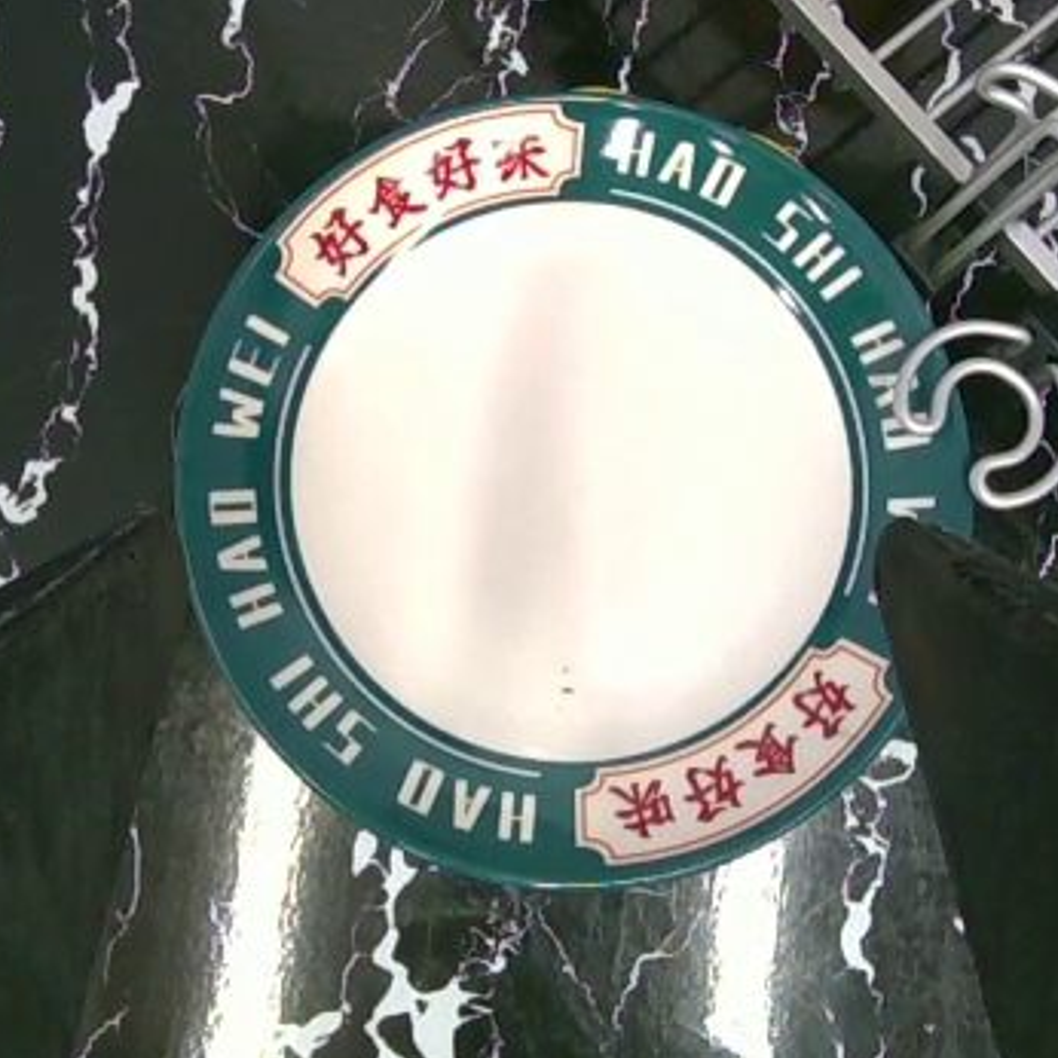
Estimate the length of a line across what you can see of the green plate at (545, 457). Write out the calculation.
Real size ≈ 19.8 cm
Edge pixels: (436, 858), (698, 117)
Size in the image = √((698 − 436)² + (858 − 117)²) = 786 px
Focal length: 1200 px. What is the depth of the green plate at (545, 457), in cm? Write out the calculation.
Distance = focal length × real size / size in the image = 1200 × 19.8 / 786 = 30.2 cm
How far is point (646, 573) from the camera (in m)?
0.31
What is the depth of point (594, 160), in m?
0.32
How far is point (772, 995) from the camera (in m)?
0.34
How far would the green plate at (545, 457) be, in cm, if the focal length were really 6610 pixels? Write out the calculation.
Distance = focal length × real size / size in the image = 6610 × 19.8 / 786 = 166.5 cm
